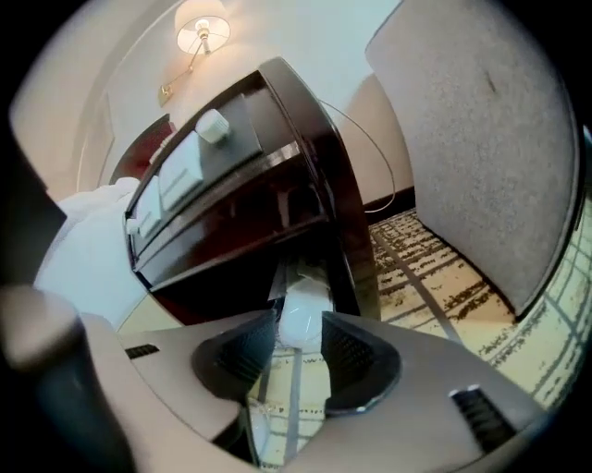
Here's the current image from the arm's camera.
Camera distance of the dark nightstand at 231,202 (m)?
0.136
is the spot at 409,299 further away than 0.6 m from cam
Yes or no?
No.
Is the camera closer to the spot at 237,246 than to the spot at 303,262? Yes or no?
Yes.
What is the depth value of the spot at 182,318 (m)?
0.301
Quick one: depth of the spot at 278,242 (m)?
0.152
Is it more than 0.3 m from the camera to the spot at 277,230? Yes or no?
No.
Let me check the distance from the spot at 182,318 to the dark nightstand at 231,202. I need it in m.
0.398
